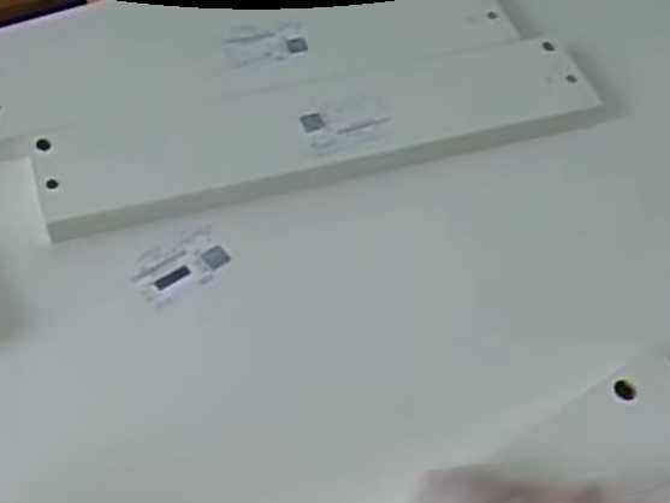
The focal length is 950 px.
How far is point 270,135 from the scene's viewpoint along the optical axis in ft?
1.893

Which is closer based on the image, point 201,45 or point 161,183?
point 161,183

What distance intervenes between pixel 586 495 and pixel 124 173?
0.308m

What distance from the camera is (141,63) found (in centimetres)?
60.6

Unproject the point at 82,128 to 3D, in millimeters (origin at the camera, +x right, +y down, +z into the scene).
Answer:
(-152, -74, 571)

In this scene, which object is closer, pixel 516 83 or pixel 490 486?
pixel 490 486

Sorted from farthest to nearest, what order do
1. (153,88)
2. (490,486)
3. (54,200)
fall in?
(153,88)
(54,200)
(490,486)

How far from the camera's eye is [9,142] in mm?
562

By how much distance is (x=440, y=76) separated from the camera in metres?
0.597

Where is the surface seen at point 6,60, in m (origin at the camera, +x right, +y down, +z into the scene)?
(-0.208, -0.121, 0.597)

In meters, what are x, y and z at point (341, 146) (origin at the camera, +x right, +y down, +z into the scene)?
(0.004, -0.063, 0.573)

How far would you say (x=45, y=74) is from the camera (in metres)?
0.592

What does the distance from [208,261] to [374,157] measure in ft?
0.384

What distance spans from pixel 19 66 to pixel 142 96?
81mm

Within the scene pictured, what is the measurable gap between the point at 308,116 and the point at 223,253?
106 mm

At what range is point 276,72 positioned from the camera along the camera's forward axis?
604 mm

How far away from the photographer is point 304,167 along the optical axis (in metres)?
0.565

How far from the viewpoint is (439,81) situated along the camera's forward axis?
0.595 metres

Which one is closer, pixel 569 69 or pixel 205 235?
pixel 205 235

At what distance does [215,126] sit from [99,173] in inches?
3.02

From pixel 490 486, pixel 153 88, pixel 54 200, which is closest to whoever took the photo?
pixel 490 486

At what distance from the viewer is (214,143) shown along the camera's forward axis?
57.4cm

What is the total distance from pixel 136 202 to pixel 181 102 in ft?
0.258
